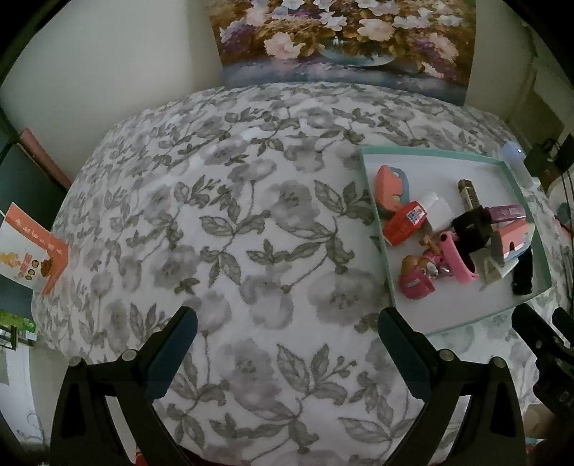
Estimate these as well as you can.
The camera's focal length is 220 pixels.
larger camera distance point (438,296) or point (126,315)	point (126,315)
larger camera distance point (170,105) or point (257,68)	point (170,105)
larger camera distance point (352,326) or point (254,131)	point (254,131)
